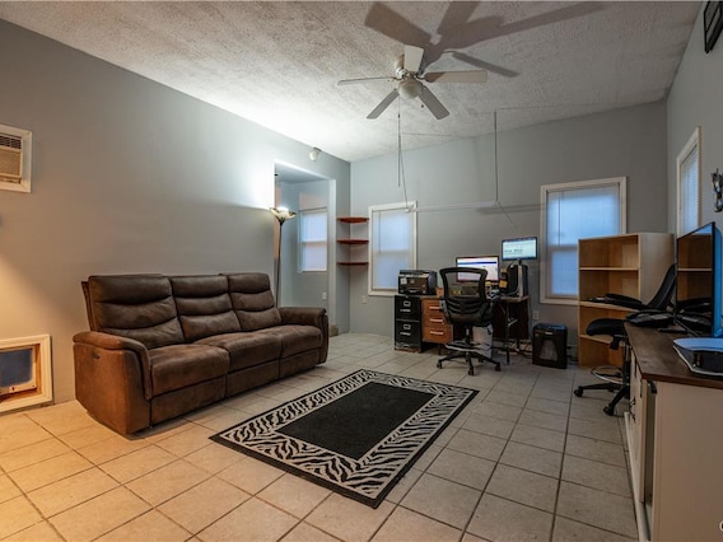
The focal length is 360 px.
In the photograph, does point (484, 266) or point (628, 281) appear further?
point (484, 266)

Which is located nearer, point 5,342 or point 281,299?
point 5,342

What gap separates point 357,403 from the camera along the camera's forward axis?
2.94 metres

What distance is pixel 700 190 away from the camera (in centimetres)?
265

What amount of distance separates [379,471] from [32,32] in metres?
4.05

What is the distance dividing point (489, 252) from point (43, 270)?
4771mm

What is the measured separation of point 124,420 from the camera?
2.31 m

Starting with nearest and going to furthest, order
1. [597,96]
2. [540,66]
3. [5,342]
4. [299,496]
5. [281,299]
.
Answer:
[299,496], [5,342], [540,66], [597,96], [281,299]

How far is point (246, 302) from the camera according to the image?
3.90 metres

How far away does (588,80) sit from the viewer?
138 inches

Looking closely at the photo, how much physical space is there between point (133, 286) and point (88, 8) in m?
2.04

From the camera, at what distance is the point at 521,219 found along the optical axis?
15.5 feet

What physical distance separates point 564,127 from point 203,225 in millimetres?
4485

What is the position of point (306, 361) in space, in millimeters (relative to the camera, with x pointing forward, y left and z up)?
(3699, 576, -943)

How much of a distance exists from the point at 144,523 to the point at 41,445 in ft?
4.07

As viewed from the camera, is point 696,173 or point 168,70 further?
point 168,70

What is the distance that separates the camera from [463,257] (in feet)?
16.4

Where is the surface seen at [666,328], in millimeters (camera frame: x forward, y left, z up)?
(2126, -1793, -341)

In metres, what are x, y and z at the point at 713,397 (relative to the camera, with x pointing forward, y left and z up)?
(1.21, -1.18, -0.42)

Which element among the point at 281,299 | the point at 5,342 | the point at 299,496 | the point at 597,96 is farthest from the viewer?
the point at 281,299

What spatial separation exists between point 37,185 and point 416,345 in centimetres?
417

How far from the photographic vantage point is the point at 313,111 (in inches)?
164

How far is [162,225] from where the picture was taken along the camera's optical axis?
3610 millimetres
